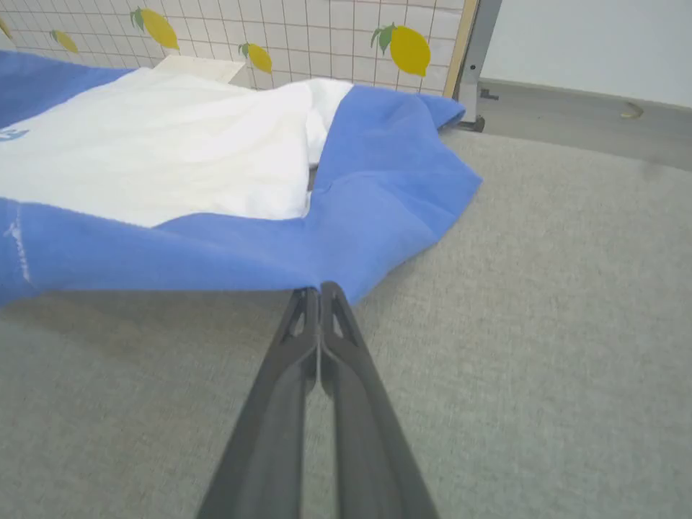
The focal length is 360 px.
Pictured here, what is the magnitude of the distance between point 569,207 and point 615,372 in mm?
117

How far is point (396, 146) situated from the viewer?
0.259 meters

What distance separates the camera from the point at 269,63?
0.788 meters

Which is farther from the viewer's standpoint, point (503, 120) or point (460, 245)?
point (503, 120)

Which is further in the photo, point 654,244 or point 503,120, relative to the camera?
point 503,120

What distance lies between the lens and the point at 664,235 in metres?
0.251

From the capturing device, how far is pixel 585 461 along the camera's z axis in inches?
6.59

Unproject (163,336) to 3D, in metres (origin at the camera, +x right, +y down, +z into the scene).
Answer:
(-0.099, 0.043, 0.185)

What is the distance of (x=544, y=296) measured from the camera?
0.215 metres

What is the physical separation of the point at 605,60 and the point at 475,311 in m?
0.883

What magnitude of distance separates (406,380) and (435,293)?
0.181 feet

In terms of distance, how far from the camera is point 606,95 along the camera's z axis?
85.3cm

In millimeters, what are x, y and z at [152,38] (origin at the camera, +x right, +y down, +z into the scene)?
(-464, -535, 800)

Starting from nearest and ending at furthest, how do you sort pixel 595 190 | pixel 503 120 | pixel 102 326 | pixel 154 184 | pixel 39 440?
pixel 39 440 → pixel 102 326 → pixel 154 184 → pixel 595 190 → pixel 503 120

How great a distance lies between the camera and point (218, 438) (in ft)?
0.529

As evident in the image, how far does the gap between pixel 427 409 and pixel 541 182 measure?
0.196 metres

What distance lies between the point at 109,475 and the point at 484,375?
0.184m

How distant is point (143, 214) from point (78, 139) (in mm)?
129

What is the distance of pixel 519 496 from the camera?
15.7 cm

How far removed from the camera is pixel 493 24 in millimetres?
773

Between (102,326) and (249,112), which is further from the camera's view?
(249,112)

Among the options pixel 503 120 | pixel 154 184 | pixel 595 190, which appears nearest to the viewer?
pixel 154 184

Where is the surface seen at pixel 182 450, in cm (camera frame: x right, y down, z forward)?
(-7.5, 8.9, 15.7)
